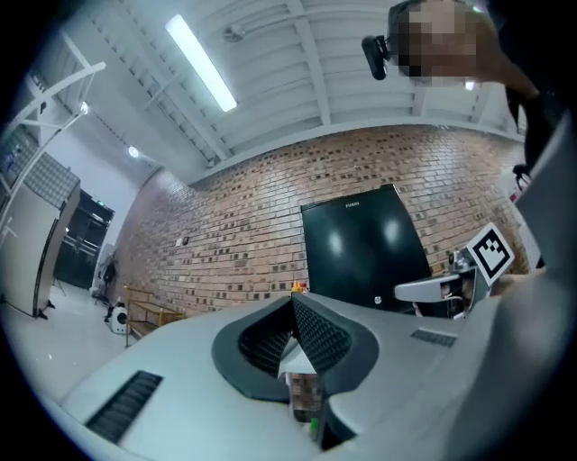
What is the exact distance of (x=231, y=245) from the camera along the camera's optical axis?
1.089m

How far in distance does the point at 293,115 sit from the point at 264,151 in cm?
67.6

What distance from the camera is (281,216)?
3.495 feet

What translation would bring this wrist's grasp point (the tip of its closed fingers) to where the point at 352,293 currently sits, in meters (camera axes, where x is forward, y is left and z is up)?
(0.264, -0.184, -0.148)

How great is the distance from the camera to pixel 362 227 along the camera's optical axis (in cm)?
44.6

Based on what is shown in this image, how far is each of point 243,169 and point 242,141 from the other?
0.690 m

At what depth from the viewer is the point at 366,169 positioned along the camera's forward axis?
1.030 meters

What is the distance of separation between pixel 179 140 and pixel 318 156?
6.383 feet

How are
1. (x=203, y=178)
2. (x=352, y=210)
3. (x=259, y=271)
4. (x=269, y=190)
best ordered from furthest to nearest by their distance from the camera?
(x=203, y=178), (x=269, y=190), (x=259, y=271), (x=352, y=210)

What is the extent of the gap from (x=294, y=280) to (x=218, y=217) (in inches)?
38.85

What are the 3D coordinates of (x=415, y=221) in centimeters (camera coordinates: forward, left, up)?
(74.1, -85.3, 5.1)

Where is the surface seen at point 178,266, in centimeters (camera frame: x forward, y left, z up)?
(117.7, 117.5, -39.8)

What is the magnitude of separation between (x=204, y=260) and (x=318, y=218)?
1.117m

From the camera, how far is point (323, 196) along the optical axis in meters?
1.034

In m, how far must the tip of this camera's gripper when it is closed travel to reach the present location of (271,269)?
0.833

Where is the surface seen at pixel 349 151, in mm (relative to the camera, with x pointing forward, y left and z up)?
(1176, -578, 757)

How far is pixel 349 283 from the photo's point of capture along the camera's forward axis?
1.282 feet

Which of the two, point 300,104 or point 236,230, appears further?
point 300,104

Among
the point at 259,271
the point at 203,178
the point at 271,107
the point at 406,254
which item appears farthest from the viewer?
the point at 203,178

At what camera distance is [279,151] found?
58.64 inches

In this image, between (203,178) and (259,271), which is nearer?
(259,271)

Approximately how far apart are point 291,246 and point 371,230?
0.585 metres

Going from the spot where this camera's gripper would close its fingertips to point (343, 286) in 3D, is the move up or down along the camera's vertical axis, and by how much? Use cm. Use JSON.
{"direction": "down", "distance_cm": 13.0}

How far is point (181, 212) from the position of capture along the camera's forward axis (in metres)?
1.594

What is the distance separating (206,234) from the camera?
1241 mm

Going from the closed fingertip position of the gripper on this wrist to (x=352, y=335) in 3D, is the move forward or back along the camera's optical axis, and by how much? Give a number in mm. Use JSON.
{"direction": "back", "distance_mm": 52}
